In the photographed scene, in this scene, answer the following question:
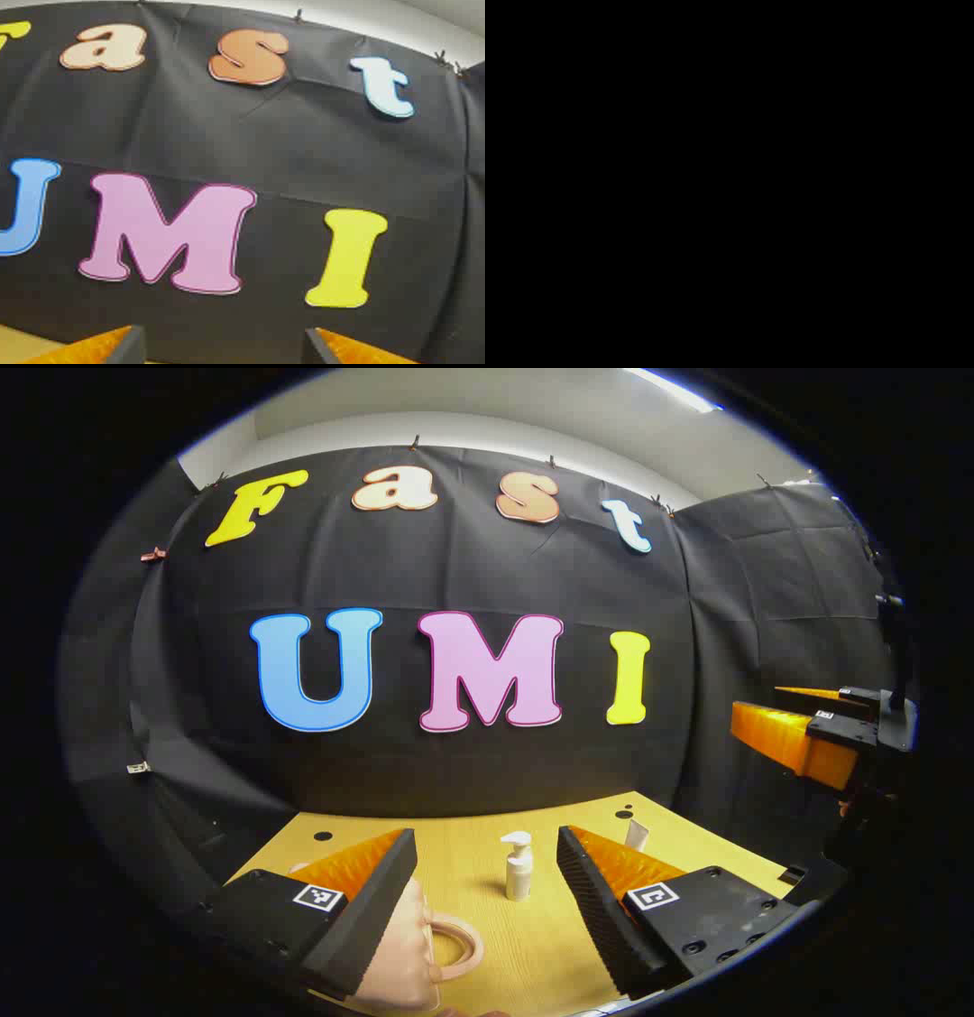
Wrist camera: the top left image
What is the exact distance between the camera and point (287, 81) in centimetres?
73.6

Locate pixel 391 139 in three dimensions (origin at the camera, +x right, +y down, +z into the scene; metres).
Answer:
(0.391, -0.141, 0.748)

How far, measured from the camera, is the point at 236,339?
64.9cm

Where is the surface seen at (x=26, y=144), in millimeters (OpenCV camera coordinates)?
(-525, -129, 626)

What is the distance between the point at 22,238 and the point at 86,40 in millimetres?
618

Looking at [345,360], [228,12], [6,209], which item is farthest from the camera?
[228,12]

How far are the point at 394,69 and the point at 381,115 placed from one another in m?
0.215

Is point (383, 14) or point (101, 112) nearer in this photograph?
point (101, 112)

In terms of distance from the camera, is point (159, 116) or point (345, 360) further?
point (159, 116)

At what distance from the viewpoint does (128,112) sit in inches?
26.53

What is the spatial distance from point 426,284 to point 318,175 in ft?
1.539

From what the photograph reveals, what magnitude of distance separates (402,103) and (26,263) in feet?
3.600

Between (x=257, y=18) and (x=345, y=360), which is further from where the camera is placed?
(x=257, y=18)

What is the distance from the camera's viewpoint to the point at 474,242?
0.701 metres

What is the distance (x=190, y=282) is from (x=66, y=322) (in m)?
0.346

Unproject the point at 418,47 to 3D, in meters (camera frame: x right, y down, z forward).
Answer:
(0.651, -0.599, 0.888)

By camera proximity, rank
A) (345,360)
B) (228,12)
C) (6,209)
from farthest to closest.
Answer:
(228,12) > (6,209) > (345,360)

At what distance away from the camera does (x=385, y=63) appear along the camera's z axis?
79.2 centimetres

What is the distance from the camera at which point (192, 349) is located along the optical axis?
636mm

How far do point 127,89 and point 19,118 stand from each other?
301 mm

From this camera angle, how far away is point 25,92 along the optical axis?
0.637m

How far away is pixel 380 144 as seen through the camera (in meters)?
0.742

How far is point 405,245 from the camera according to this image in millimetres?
717
